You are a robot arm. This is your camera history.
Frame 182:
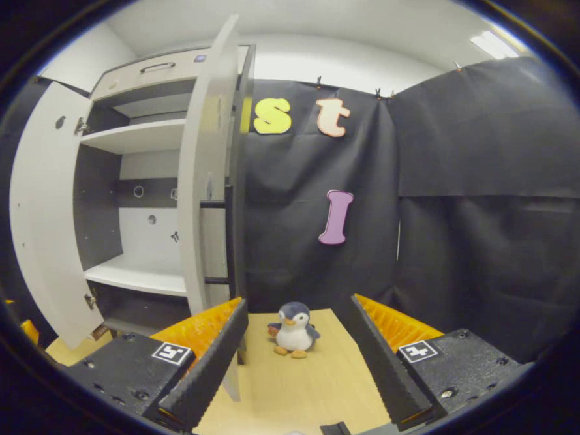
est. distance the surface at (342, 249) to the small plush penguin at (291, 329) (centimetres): 56
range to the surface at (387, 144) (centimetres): 102
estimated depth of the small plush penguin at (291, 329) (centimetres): 64
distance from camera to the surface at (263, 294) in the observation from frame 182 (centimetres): 102
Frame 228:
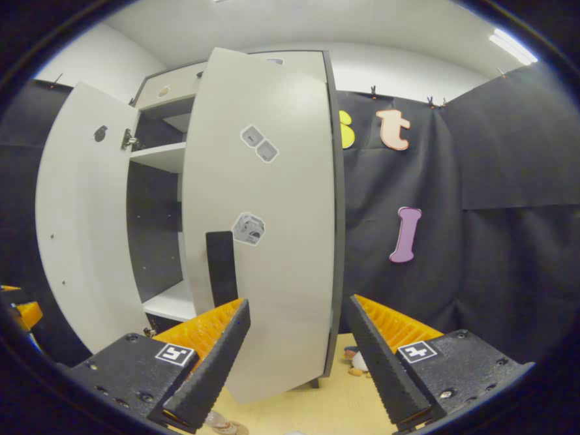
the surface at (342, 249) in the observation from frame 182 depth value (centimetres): 106
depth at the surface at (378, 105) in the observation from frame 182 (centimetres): 102
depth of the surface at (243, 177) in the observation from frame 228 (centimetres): 33
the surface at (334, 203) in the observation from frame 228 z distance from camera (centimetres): 38
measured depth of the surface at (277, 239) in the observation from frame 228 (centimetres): 35
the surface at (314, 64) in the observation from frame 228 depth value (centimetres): 38
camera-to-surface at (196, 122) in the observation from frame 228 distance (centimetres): 29
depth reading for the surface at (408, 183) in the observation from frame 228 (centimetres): 91
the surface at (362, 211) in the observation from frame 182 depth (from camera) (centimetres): 106
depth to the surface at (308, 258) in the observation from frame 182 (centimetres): 104
